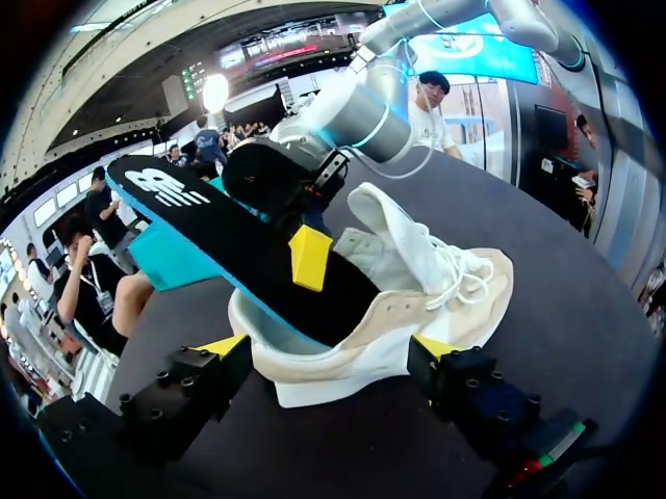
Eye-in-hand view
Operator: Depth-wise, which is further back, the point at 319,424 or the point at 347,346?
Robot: point at 319,424
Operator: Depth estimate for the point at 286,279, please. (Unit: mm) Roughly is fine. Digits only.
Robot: 134
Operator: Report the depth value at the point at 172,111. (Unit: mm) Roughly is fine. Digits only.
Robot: 4258
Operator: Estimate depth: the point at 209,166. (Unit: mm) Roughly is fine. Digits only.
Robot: 1813
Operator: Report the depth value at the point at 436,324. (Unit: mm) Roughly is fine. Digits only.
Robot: 148
